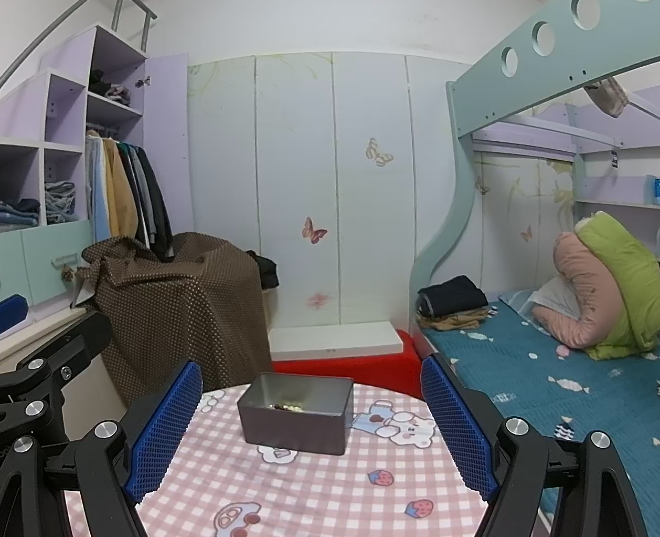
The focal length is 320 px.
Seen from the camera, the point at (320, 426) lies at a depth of 0.37 metres.
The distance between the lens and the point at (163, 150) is 1.46 metres.
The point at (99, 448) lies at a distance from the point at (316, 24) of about 1.97 metres.
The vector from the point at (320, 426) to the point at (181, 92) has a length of 1.73 metres.
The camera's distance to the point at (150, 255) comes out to 1.25 metres.
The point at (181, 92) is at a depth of 1.42 metres.
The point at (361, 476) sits 0.34 metres from the camera.
